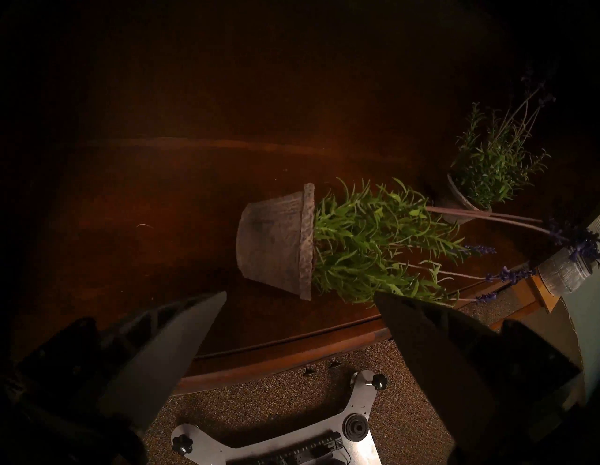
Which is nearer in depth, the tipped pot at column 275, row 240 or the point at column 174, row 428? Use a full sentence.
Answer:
The tipped pot at column 275, row 240 and the point at column 174, row 428 differ in depth, and the closer of them is the tipped pot at column 275, row 240.
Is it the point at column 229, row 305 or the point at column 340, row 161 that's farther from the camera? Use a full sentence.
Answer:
Looking at the point at column 229, row 305 and the point at column 340, row 161, the one further back is the point at column 340, row 161.
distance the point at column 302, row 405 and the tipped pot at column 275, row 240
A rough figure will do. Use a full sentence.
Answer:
The segment joining the point at column 302, row 405 and the tipped pot at column 275, row 240 has a length of 89 cm.
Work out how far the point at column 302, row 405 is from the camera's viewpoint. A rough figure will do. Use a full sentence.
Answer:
The point at column 302, row 405 has a depth from the camera of 79 cm.
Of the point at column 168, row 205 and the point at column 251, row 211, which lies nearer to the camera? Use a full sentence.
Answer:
In the depth comparison of the point at column 168, row 205 and the point at column 251, row 211, the closer one is the point at column 251, row 211.
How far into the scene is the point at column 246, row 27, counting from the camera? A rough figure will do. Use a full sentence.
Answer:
The camera's distance to the point at column 246, row 27 comes out to 21 cm.
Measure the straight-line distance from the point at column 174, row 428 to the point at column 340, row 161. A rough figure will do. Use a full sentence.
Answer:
In the real scene, the point at column 174, row 428 and the point at column 340, row 161 are separated by 94 cm, point to point.
